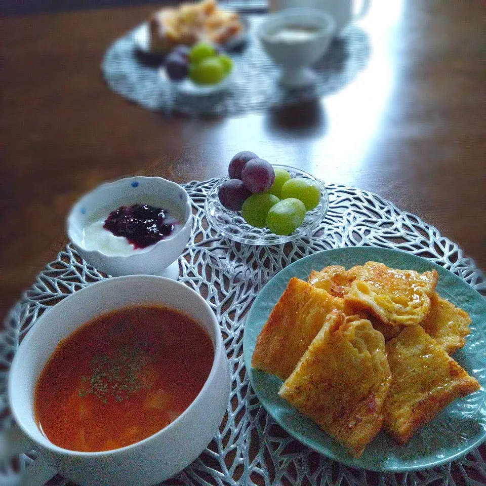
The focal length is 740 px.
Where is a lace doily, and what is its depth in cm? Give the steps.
Location: (245, 78)
Edge pixels: (107, 82), (362, 68)
Size in the image = √((362 - 107)² + (82 - 68)²) = 255 px
Physical size ≈ 32.9 cm
Depth = focal length × physical size / size in the image = 740 × 32.9 / 255 = 95.5 cm
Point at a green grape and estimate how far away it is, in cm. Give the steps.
Location: (302, 191)
Edge pixels: (283, 184), (320, 199)
Size in the image = √((320 - 283)² + (199 - 184)²) = 40 px
Physical size ≈ 3.1 cm
Depth = focal length × physical size / size in the image = 740 × 3.1 / 40 = 57.4 cm
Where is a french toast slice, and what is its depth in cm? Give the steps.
Location: (342, 380)
Edge pixels: (342, 313), (349, 452)
Size in the image = √((349 - 342)² + (452 - 313)²) = 139 px
Physical size ≈ 8.8 cm
Depth = focal length × physical size / size in the image = 740 × 8.8 / 139 = 46.8 cm
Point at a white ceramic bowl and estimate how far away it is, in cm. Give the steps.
Location: (129, 197)
Edge pixels: (67, 231), (192, 217)
Size in the image = √((192 - 67)² + (231 - 217)²) = 126 px
Physical size ≈ 9.3 cm
Depth = focal length × physical size / size in the image = 740 × 9.3 / 126 = 54.6 cm
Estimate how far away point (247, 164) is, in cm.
58.0
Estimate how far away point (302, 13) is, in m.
0.984
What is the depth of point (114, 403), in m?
0.451
